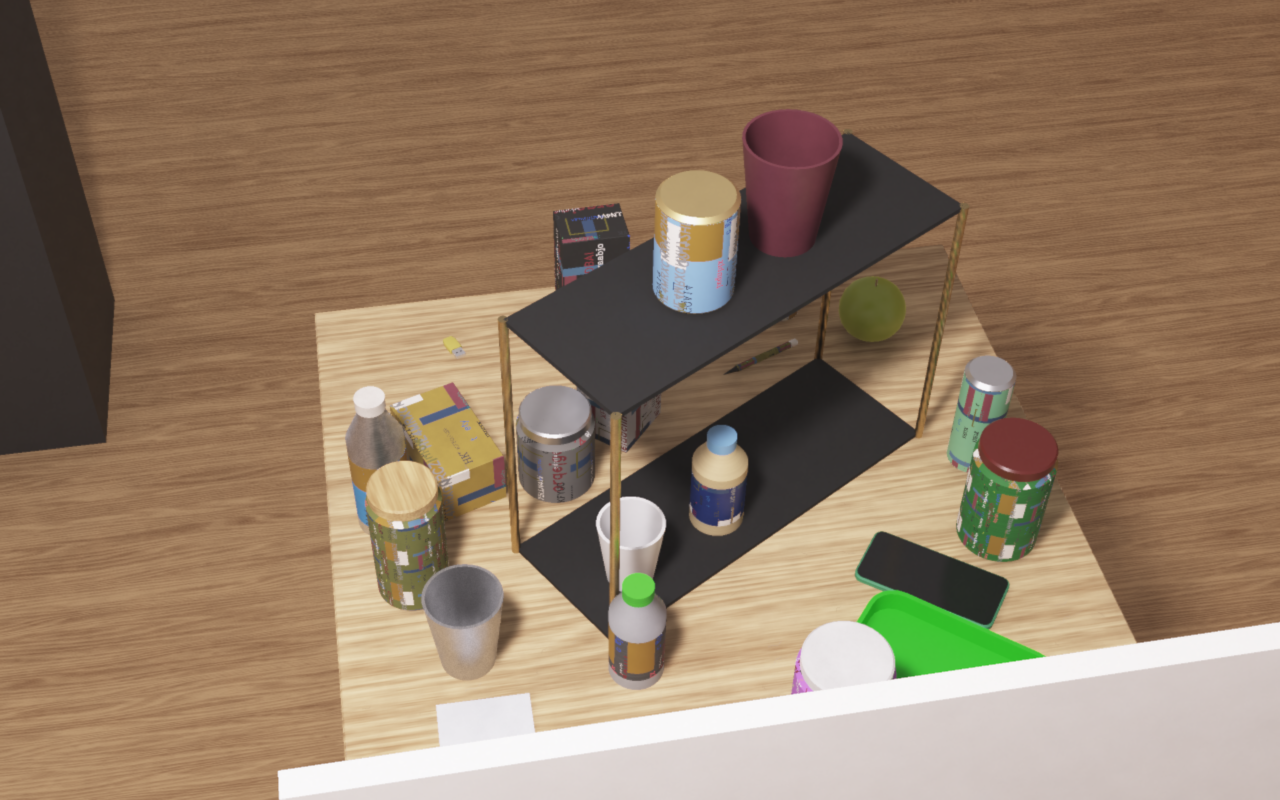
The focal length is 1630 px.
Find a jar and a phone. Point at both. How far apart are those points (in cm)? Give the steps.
Jar: pixel (1007, 489), depth: about 159.2 cm
Phone: pixel (932, 578), depth: about 164.9 cm
Difference across the image: about 11.3 cm
Depth difference = 164.9 - 159.2 = 5.7 cm
Total distance = sqrt(difference across the image^2 + depth difference^2) = sqrt(11.3^2 + 5.7^2) = 12.7 cm
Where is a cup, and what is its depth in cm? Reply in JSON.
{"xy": [634, 533], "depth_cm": 164.2}
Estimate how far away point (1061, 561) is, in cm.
167.8
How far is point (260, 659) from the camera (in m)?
2.67
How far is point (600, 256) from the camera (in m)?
1.86
